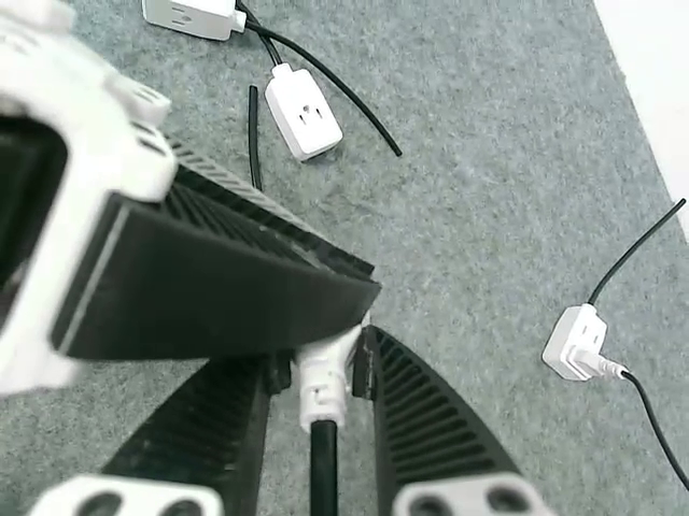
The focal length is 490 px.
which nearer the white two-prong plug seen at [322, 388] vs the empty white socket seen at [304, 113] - the white two-prong plug
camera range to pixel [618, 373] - 0.314m
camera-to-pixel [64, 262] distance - 0.068m
